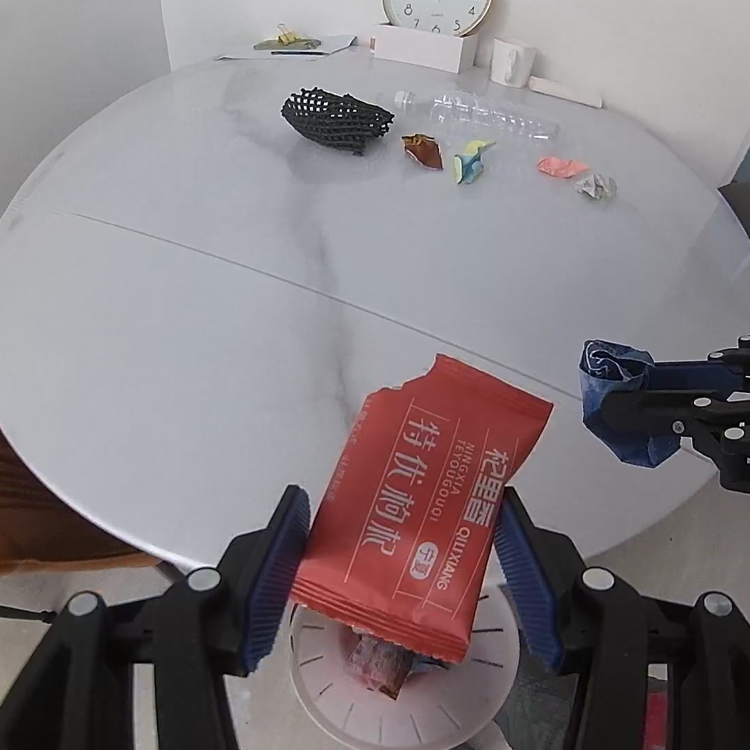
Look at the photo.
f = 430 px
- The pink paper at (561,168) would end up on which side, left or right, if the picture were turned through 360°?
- Right.
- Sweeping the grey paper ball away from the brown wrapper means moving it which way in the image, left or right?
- Right.
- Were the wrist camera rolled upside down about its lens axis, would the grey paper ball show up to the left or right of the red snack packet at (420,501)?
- Left.
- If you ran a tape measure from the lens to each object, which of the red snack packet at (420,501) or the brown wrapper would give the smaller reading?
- The red snack packet.
